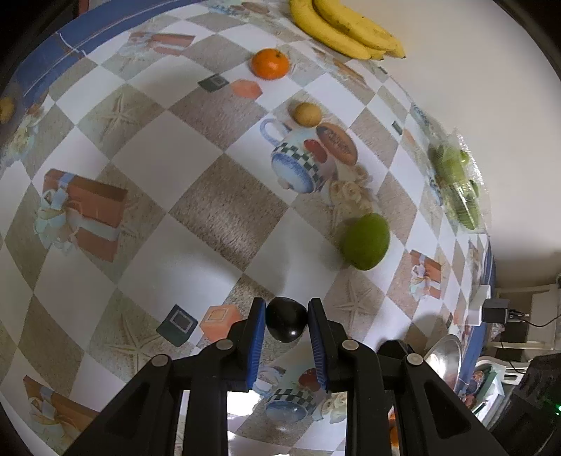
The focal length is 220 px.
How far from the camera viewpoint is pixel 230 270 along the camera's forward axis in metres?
0.142

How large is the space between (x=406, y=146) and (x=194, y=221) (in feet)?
0.936

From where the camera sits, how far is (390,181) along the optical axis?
21.7cm

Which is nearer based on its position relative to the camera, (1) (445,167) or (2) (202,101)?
(2) (202,101)

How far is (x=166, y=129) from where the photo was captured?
5.09 inches

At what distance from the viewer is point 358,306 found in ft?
0.604

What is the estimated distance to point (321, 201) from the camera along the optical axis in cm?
17.8

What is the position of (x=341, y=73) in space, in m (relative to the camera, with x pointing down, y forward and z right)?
(-0.233, 0.213, 0.077)

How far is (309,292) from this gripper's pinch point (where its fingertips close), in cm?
4.0

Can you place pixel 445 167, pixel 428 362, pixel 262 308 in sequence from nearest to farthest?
pixel 262 308, pixel 428 362, pixel 445 167

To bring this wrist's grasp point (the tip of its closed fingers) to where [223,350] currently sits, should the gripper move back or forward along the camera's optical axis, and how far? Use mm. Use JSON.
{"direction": "back", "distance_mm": 56}

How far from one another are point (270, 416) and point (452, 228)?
37.5 centimetres

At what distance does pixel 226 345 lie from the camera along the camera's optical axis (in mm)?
78

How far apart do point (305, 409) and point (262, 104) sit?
0.910ft

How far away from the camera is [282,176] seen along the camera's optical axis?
0.542 ft

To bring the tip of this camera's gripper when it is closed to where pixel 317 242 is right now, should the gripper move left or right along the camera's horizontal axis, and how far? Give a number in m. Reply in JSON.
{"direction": "right", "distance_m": 0.027}

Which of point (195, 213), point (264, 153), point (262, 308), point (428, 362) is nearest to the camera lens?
point (262, 308)

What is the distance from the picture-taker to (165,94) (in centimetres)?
12.8

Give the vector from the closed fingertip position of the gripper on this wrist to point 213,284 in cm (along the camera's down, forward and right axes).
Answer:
(-1.0, 0.6, -4.7)

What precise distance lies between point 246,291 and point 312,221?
0.250 feet

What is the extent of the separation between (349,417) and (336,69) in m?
0.339

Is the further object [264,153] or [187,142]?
[264,153]

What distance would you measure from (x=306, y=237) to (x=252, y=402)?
0.139 metres

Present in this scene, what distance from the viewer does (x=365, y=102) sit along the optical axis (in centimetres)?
22.2

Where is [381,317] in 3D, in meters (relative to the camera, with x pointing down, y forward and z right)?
(0.072, 0.196, 0.099)

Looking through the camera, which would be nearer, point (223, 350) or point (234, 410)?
point (223, 350)

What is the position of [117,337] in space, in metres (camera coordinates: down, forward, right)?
(0.061, 0.103, -0.113)
